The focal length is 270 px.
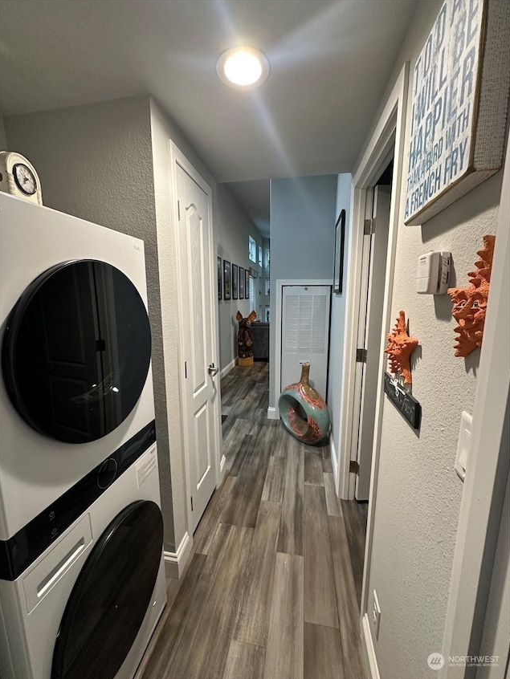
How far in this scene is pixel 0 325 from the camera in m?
0.56

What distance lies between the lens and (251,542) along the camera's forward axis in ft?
5.39

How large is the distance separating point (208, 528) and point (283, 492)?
61cm

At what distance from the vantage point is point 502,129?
0.44 m

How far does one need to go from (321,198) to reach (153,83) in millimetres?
2073

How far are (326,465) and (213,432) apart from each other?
109 cm

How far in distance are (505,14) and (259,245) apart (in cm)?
823

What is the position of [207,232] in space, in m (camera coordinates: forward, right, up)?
(1.81, -0.32, 0.72)

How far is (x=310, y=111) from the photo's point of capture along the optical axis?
3.96 feet

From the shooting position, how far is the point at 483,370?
451 mm

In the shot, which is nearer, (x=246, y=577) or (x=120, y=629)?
(x=120, y=629)

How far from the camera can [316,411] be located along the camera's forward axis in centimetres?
258

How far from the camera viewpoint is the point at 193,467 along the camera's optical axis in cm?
164

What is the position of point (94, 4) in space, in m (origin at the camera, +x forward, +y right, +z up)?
(0.77, -0.46, 0.95)

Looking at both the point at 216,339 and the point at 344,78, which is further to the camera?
the point at 216,339

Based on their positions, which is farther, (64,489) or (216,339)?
(216,339)

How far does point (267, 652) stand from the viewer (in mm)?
1127

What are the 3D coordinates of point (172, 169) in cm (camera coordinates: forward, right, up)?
(129, -39, 81)

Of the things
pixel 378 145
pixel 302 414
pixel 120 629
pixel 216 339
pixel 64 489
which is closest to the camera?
pixel 64 489

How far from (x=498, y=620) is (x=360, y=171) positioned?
5.92ft

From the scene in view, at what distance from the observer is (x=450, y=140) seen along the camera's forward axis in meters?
0.53

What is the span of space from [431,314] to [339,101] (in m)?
1.05

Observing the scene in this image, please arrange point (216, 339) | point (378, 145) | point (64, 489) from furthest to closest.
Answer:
point (216, 339) > point (378, 145) > point (64, 489)
